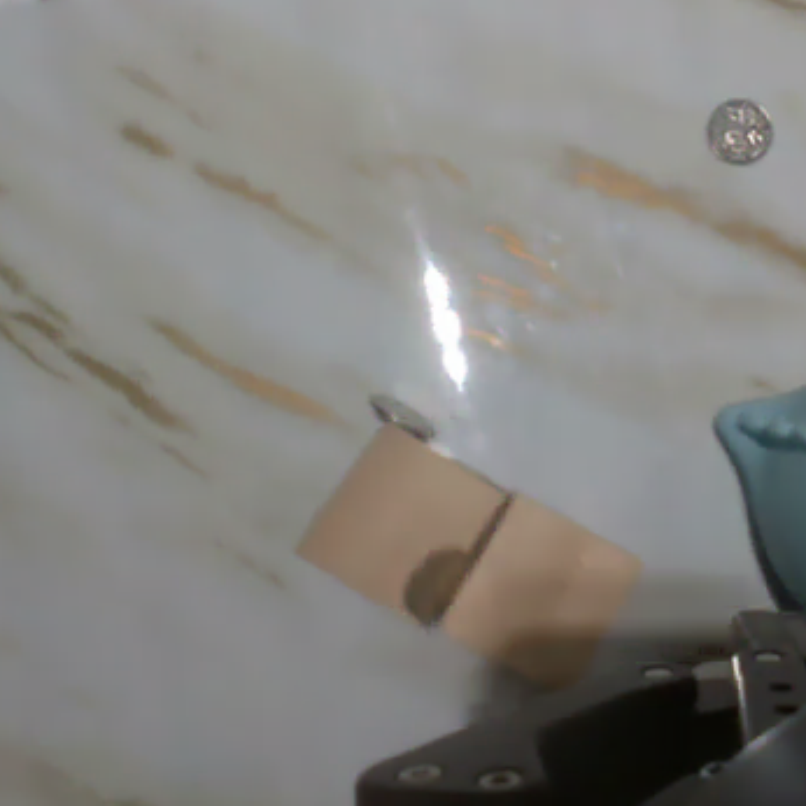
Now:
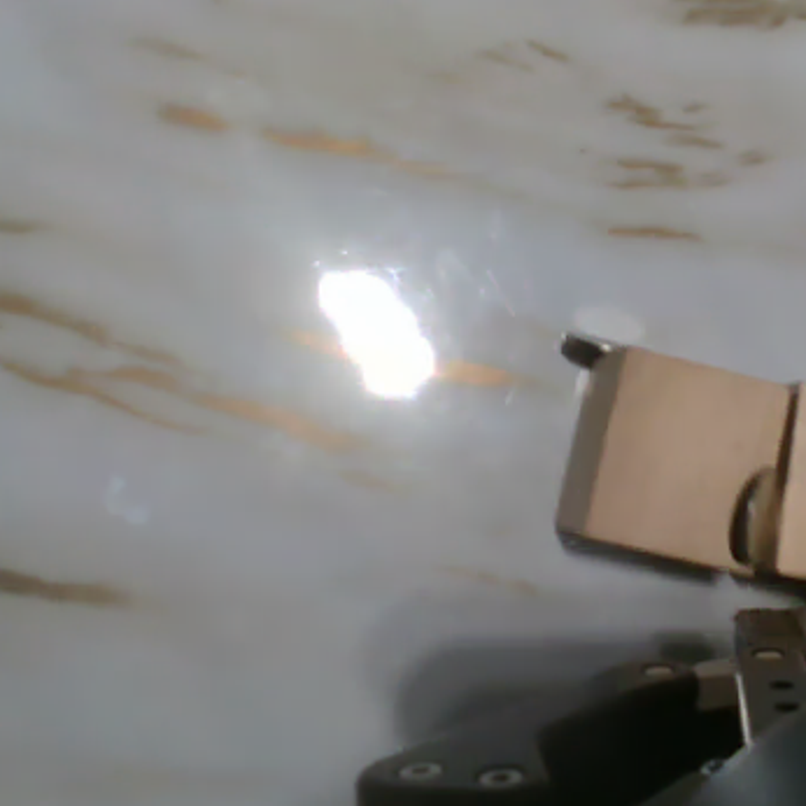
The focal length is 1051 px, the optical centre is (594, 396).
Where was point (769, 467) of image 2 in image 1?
[461, 550]
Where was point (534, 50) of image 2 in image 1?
[437, 164]
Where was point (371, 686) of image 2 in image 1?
[127, 624]
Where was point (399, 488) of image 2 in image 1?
[205, 476]
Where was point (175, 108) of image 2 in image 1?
[137, 128]
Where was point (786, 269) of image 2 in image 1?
[584, 401]
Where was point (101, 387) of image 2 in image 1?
[5, 325]
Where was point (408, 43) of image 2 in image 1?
[337, 129]
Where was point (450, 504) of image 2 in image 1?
[241, 502]
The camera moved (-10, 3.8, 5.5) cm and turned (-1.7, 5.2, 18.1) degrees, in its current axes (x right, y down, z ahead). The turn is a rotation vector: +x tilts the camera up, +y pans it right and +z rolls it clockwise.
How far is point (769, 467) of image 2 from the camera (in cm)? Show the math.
In image 1: (461, 550)
Lens distortion: small
With the camera's turn undone = (461, 550) rotated by (1.7, -5.2, -18.1) degrees = (416, 570)
Disparity in x = 416 - 769 = -353 px
Pixels from centre = 416 - 594 = -178 px
Depth = (focal length · move right - pixels from centre · move ahead) / disparity = (1051 · (-10) - (-178) · 5.5) / (-353) = (-10510 - (-979)) / (-353) = -9531 / (-353) = 27.0 cm
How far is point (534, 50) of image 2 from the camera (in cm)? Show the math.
In image 1: (437, 164)
Lens distortion: small
With the camera's turn undone = (437, 164) rotated by (1.7, -5.2, -18.1) degrees = (266, 204)
Disparity in x = 266 - 534 = -268 px
Pixels from centre = 266 - 594 = -328 px
Depth = (focal length · move right - pixels from centre · move ahead) / disparity = (1051 · (-10) - (-328) · 5.5) / (-268) = (-10510 - (-1804)) / (-268) = -8706 / (-268) = 32.5 cm
